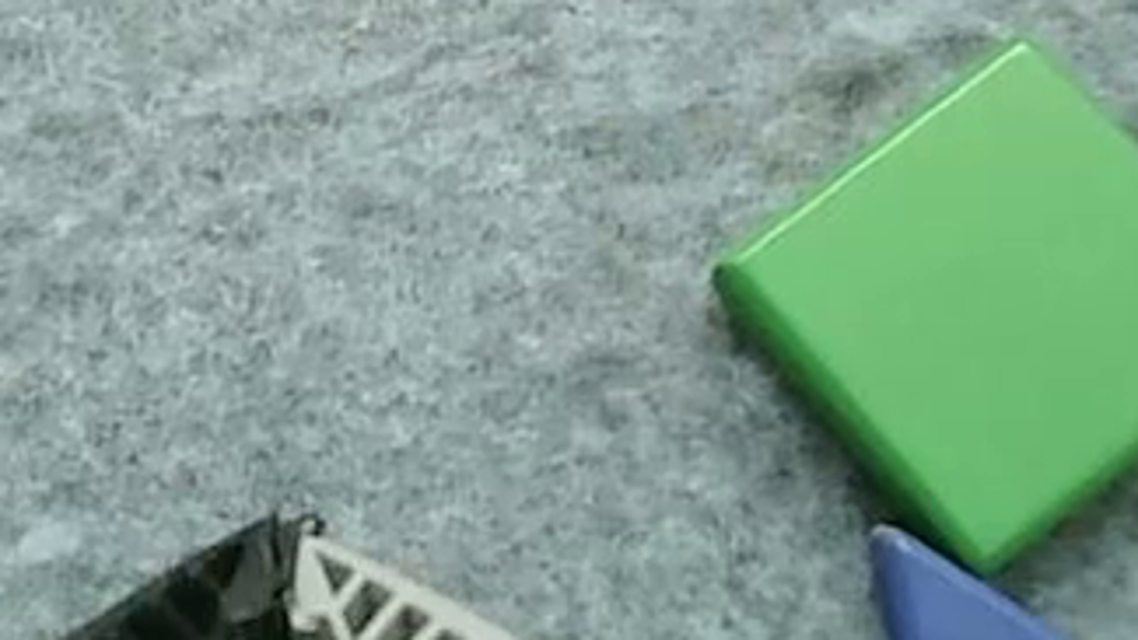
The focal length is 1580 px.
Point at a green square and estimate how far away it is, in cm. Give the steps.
Location: (1006, 302)
Edges: (881, 146), (1132, 460)
Apparent size = sqrt((1132 - 881)^2 + (460 - 146)^2) = 402 px
Physical size: about 3.3 cm
Distance = focal length * physical size / apparent size = 1580 * 3.3 / 402 = 13.0 cm
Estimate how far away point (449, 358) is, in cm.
15.2
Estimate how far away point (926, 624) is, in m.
0.131
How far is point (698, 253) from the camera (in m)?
0.150
